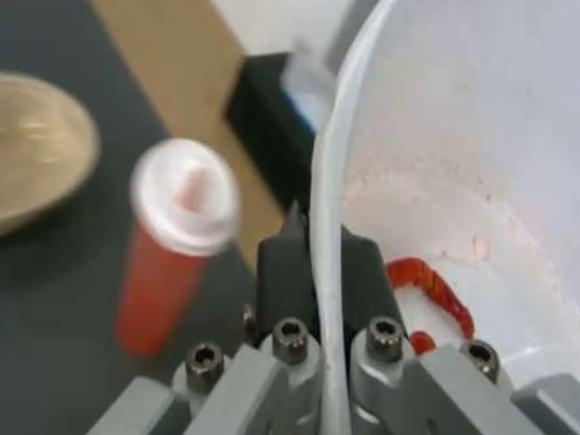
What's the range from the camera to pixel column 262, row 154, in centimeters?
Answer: 69.0 cm
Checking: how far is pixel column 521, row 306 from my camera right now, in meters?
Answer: 0.211 m
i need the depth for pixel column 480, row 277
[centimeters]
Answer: 21.0 cm
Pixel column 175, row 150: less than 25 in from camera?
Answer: yes
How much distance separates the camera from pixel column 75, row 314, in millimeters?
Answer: 448 mm
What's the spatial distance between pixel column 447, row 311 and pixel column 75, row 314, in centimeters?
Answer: 39.5 cm
